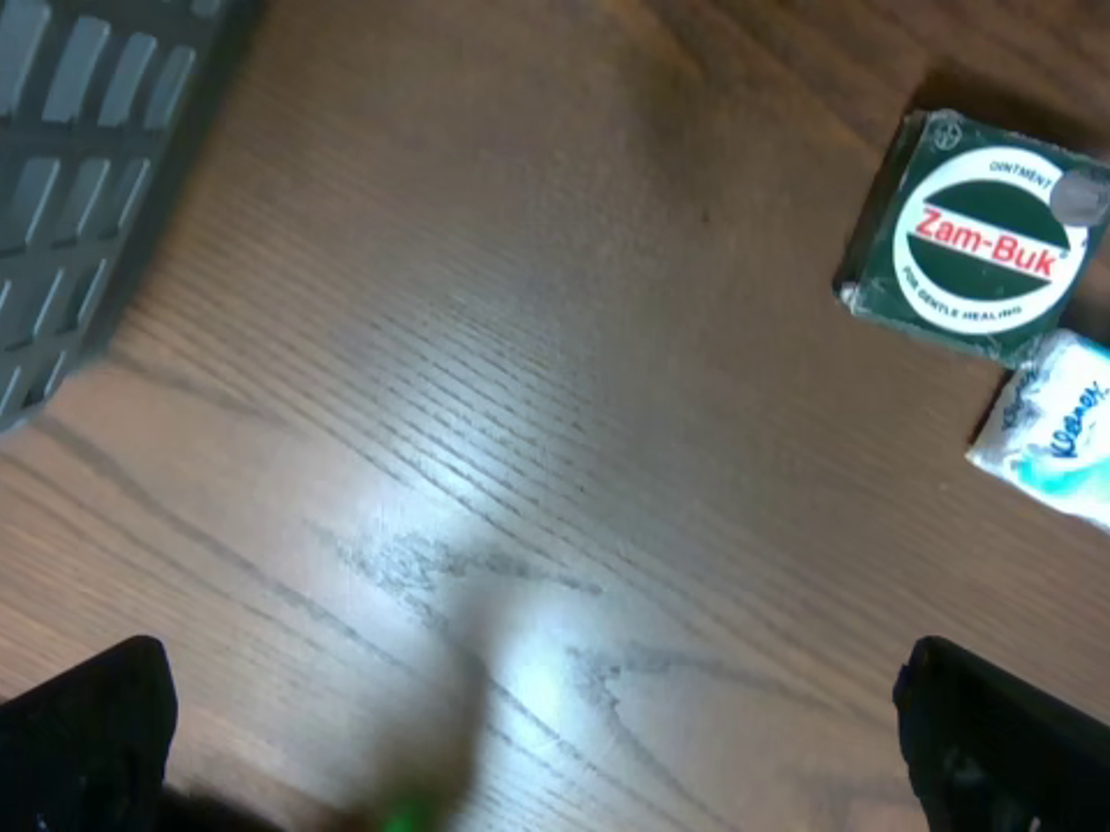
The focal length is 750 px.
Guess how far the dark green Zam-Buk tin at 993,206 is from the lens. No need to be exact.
Roughly 0.23 metres.
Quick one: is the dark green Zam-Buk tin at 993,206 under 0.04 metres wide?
No.
